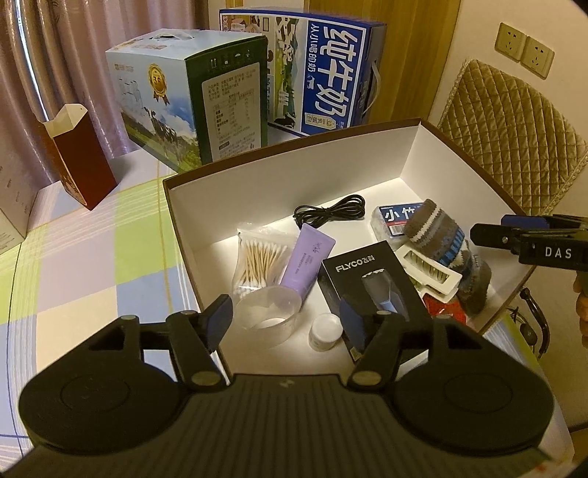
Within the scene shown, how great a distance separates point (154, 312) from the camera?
27.4 cm

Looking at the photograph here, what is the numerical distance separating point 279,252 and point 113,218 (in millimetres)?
258

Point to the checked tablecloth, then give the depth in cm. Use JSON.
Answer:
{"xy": [92, 265], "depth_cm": 30.0}

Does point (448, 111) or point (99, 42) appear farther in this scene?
point (99, 42)

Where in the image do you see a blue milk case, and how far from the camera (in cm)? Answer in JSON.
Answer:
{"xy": [327, 73], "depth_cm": 36.1}

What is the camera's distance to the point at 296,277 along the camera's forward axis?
0.279 m

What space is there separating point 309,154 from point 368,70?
19.0 cm

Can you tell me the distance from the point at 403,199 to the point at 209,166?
291mm

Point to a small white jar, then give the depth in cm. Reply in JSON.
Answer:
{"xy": [326, 329], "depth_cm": 22.7}

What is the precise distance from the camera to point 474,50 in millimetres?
511

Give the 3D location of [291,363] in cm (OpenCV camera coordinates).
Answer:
(0.3, 12.8, 25.0)

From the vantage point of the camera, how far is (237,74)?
11.45 inches

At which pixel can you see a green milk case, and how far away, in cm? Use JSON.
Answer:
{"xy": [191, 106], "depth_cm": 27.1}

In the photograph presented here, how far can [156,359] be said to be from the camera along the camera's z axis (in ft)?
0.784

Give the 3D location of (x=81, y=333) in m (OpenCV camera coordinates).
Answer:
(-0.248, 0.119, 0.244)

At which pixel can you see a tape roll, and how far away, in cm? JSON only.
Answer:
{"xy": [266, 312], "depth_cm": 26.8}

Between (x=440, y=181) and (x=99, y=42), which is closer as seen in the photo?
(x=440, y=181)

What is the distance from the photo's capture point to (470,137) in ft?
1.985

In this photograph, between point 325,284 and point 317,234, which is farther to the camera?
point 317,234

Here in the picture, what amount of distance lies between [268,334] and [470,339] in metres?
0.208

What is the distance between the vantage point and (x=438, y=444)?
0.035 metres

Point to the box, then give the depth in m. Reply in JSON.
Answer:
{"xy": [286, 176], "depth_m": 0.303}

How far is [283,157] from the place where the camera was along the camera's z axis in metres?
0.279
